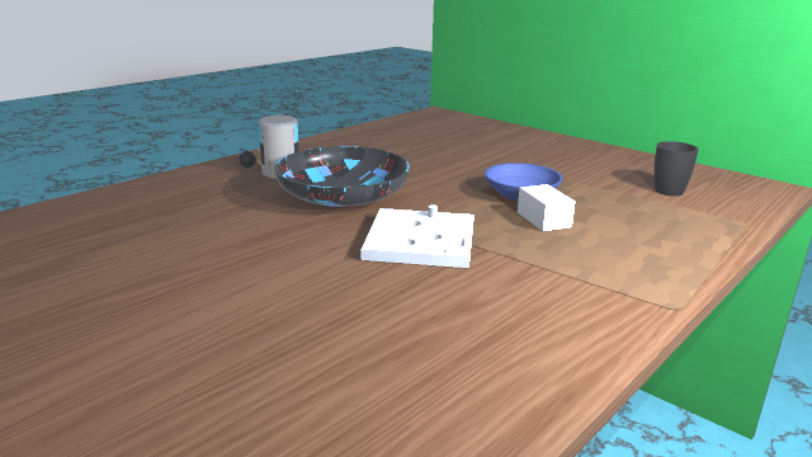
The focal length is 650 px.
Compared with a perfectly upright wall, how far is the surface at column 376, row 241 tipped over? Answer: approximately 90°
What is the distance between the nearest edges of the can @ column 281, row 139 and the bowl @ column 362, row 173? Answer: approximately 25 mm
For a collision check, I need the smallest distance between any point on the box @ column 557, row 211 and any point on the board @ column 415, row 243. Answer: approximately 94 mm
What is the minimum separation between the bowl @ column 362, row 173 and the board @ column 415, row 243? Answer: approximately 19 mm
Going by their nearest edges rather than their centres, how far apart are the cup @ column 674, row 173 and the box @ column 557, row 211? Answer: approximately 243 mm
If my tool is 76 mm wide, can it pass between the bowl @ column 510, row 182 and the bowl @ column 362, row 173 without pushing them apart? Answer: yep
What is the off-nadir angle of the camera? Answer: approximately 66°
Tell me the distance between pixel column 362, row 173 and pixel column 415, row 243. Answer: approximately 335 mm
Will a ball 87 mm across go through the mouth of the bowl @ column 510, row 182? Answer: yep
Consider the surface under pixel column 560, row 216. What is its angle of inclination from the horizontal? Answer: approximately 90°
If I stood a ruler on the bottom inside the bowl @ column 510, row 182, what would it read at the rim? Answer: approximately 35 mm
